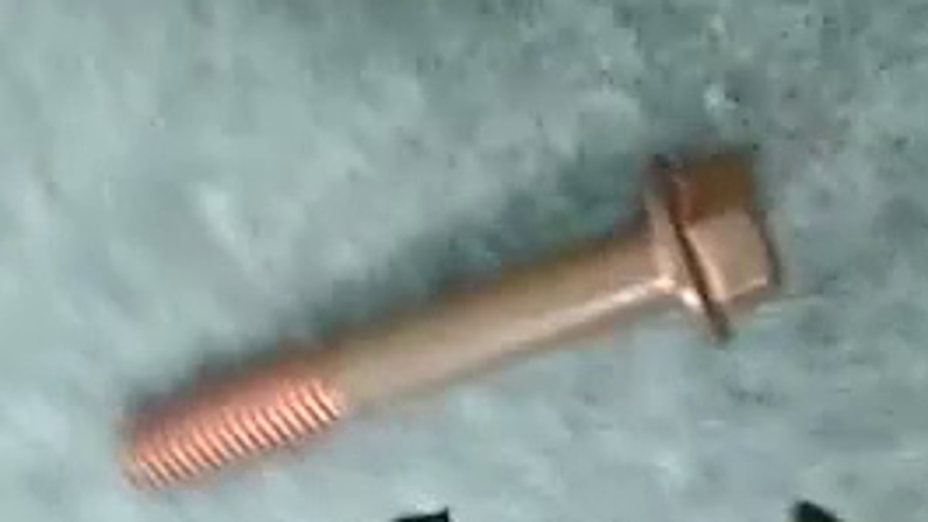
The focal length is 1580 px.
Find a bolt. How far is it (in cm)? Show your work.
Pixel: (456, 334)
Opposite edges: (152, 396), (763, 227)
Span in the image = sqrt((763 - 152)**2 + (396 - 227)**2) = 634 px
True span ~ 7.2 cm
Depth = focal length * true span / span in the image = 1580 * 7.2 / 634 = 17.9 cm
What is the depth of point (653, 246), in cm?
16.1
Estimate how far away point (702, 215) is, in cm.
15.9
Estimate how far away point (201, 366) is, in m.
0.177
